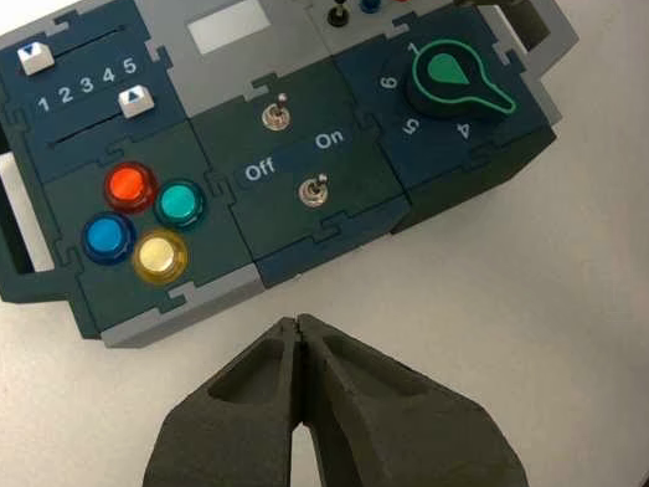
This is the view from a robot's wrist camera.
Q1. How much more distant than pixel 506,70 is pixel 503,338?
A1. 5.8 centimetres

